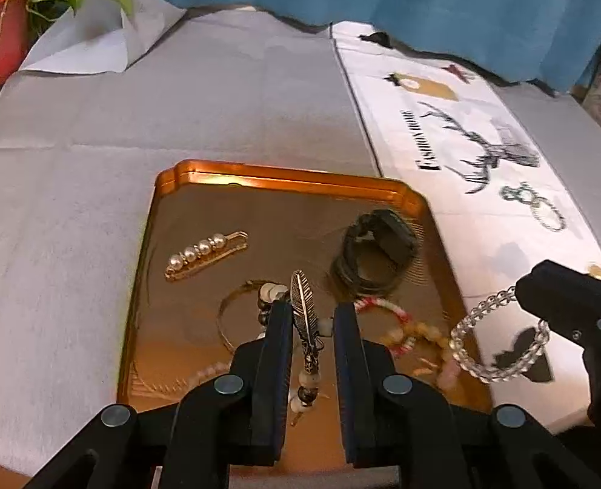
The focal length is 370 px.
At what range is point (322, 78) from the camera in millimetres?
499

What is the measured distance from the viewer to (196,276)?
27.6 centimetres

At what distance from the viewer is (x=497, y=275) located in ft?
1.07

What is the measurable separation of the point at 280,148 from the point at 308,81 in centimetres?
16.3

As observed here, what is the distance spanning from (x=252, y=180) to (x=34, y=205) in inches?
8.41

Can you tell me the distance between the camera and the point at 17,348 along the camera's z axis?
208 millimetres

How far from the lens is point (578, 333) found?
0.377 feet

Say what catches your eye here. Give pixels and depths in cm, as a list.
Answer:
- dark watch [377, 253]: 30.3 cm
- orange tray [291, 177]: 34.5 cm
- metal feather pendant [305, 313]: 13.5 cm
- pearl hair clip [205, 253]: 28.5 cm

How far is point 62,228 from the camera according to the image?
27.6 cm

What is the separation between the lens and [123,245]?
10.99 inches

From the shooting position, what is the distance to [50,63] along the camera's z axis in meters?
0.40

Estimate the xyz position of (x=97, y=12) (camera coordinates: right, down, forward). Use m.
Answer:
(-0.293, -0.319, 0.395)

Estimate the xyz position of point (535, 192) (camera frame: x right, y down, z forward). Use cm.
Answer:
(31.6, -6.4, 42.7)

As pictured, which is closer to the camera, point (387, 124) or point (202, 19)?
point (387, 124)

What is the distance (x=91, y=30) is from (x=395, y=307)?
538mm

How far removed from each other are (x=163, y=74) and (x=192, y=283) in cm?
32.2

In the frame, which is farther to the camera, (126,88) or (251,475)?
(126,88)
